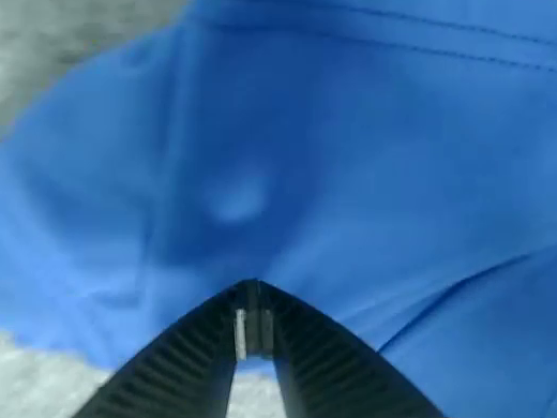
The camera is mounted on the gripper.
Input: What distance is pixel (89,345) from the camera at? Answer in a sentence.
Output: In this image, the depth of pixel (89,345) is roughly 15.5cm.
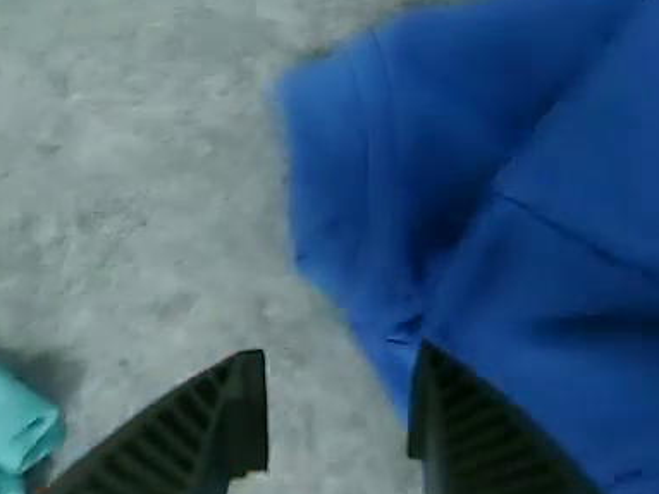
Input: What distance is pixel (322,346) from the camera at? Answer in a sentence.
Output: In this image, the depth of pixel (322,346) is roughly 20.3cm.
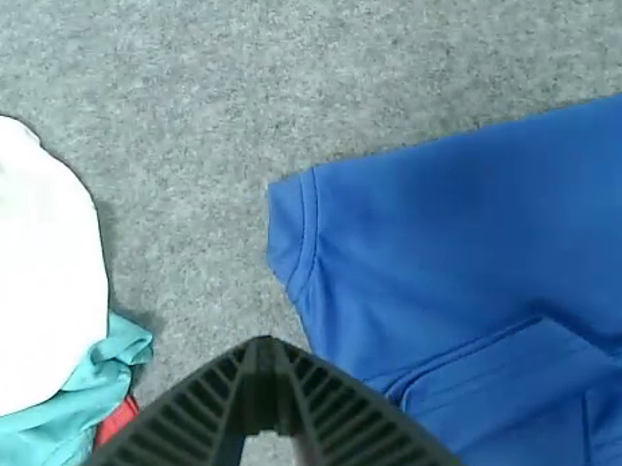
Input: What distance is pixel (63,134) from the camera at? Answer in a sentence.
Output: In this image, the depth of pixel (63,134) is roughly 35.6cm.
